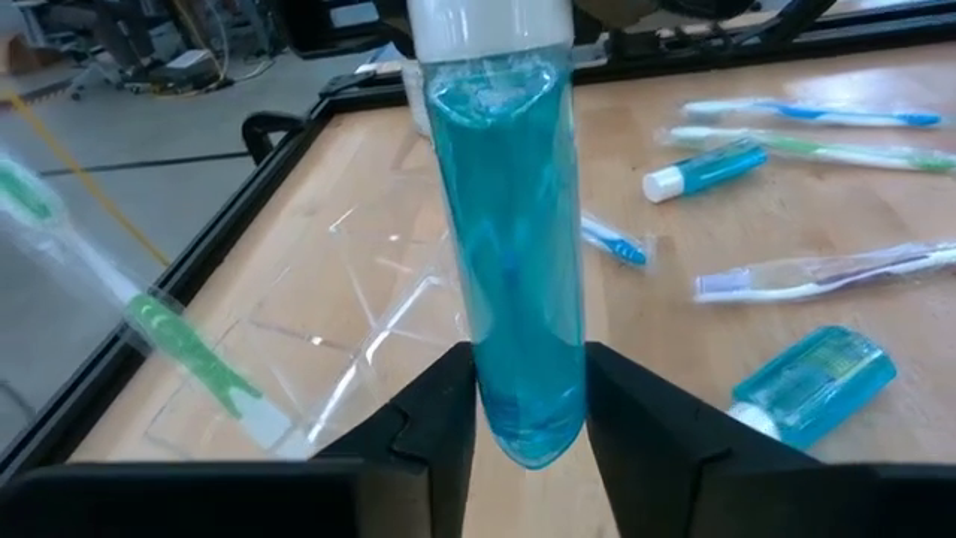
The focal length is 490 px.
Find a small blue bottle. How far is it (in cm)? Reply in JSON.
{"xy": [811, 387], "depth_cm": 20.6}
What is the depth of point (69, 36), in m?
3.591
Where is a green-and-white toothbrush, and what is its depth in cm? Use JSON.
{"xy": [32, 202], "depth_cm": 16.1}
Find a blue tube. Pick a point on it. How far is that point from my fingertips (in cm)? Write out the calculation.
Where the fingertips would meet: at (526, 358), depth ~ 11.0 cm
Blue tube: at (496, 96), depth ~ 7.0 cm
Ahead = object depth - fingertip depth = 7.0 - 11.0 = -4.0 cm
Right of the fingertips ~ -0.8 cm
Down from the fingertips ~ -4.5 cm
Total distance = sqrt(ahead**2 + right**2 + down**2) = sqrt((-4.0)**2 + (-0.8)**2 + (-4.5)**2) = 6.1 cm
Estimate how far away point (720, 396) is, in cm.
23.1
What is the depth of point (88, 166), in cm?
290.7
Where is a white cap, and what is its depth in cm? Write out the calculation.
Pixel: (463, 29)
Edges: (413, 31), (572, 31)
Size in pixels = 572 - 413 = 159 px
Physical size ~ 2.4 cm
Depth = focal length * physical size / size in pixels = 490 * 2.4 / 159 = 7.4 cm
